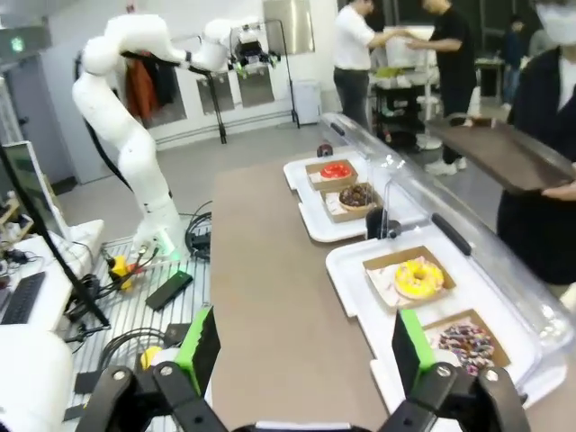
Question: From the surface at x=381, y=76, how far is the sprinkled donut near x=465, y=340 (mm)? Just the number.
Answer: 3204

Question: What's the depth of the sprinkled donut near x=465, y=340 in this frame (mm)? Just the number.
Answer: 437

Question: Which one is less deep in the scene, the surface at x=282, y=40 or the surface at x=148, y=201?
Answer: surface at x=148, y=201

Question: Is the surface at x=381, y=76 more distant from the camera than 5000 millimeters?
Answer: No

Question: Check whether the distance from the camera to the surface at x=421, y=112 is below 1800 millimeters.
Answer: No

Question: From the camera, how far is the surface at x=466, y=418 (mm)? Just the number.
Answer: 86

